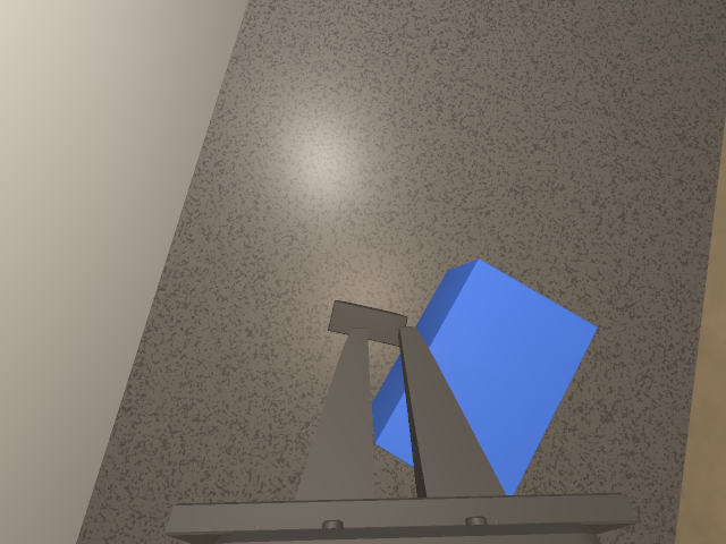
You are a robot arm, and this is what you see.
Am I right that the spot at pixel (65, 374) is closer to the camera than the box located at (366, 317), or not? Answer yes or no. No.
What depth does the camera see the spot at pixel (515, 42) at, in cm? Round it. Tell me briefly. 37 centimeters, roughly.
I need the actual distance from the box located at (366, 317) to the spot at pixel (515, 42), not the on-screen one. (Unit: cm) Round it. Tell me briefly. Looks like 40 centimeters.
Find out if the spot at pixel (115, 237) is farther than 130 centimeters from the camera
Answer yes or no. No.
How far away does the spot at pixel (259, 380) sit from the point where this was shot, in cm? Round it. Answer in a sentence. The spot at pixel (259, 380) sits about 33 centimeters away.
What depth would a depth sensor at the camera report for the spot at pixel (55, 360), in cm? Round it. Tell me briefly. About 51 centimeters.
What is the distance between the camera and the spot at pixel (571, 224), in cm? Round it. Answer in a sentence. It's 35 centimeters away.
